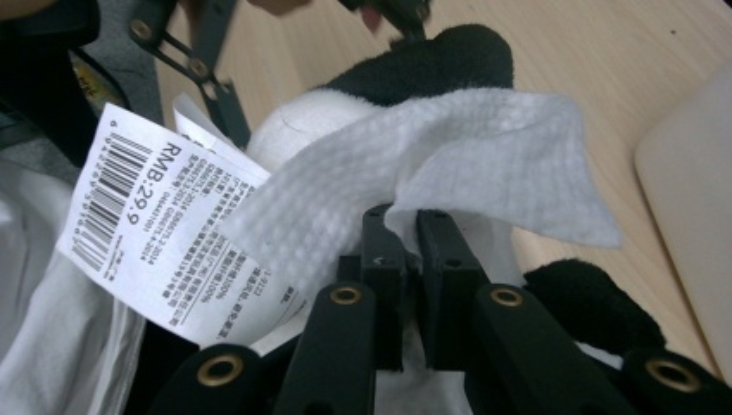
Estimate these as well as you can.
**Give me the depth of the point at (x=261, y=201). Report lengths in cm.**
Roughly 10.2 centimetres

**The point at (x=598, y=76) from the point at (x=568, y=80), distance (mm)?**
Roughly 30 millimetres

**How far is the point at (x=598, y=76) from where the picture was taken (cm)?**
Roughly 36.9 centimetres

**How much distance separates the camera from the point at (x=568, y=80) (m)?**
Roughly 0.369 metres

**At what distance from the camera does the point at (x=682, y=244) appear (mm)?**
Roughly 278 millimetres

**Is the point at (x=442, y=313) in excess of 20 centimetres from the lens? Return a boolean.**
False

